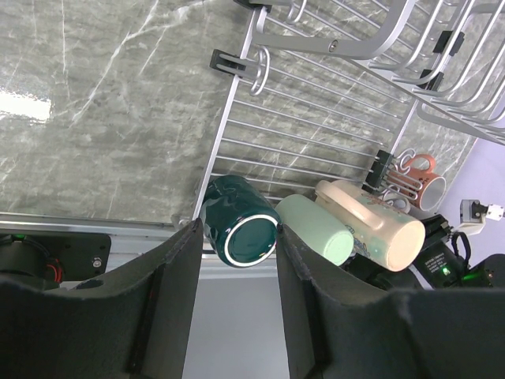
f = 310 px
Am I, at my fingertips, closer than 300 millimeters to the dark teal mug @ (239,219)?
Yes.
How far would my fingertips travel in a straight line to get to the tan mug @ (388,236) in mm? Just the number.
297
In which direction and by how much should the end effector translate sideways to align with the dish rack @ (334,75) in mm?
right 124
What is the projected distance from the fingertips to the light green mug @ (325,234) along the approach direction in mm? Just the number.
122
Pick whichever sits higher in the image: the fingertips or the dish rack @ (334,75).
The dish rack @ (334,75).
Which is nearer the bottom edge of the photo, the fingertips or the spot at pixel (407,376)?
The spot at pixel (407,376).
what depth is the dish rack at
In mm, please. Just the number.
456
